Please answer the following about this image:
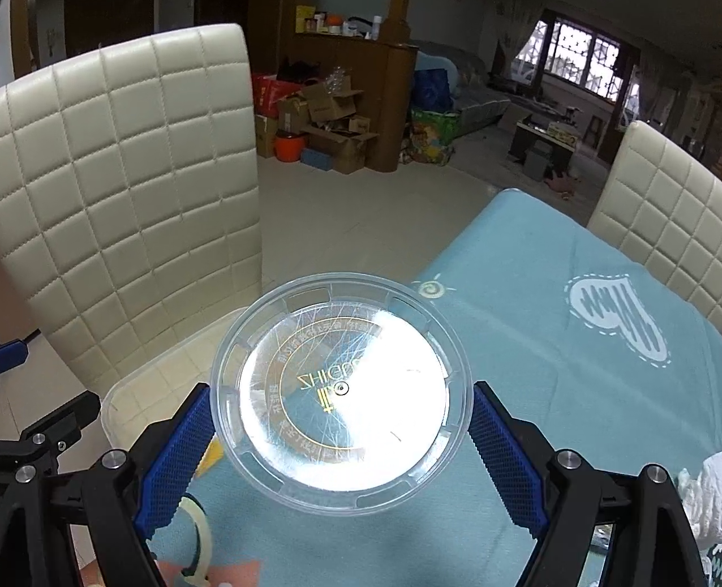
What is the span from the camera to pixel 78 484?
0.179 ft

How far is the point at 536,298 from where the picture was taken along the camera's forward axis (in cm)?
31.3

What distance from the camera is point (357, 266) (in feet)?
4.910

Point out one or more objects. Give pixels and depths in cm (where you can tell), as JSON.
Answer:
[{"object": "round clear plastic lid", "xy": [342, 389]}, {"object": "blue tablecloth", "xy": [540, 367], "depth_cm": 25.1}]

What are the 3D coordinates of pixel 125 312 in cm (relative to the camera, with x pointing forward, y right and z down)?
(42.4, -34.1, 2.7)

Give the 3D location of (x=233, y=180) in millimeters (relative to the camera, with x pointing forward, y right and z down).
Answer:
(459, -180, -163)

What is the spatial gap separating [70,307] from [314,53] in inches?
89.52

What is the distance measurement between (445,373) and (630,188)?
0.583 metres

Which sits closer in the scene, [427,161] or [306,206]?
[306,206]

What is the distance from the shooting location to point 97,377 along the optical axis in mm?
421

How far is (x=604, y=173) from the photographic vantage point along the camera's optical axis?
3.563 metres

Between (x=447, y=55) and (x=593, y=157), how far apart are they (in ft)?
8.708

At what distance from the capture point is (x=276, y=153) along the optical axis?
218.8 cm

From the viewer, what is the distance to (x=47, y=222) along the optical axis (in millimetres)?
270

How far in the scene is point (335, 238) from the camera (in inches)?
63.73

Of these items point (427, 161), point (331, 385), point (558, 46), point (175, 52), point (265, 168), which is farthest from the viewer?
point (558, 46)

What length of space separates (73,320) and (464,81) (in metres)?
4.549

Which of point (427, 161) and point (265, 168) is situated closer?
point (265, 168)
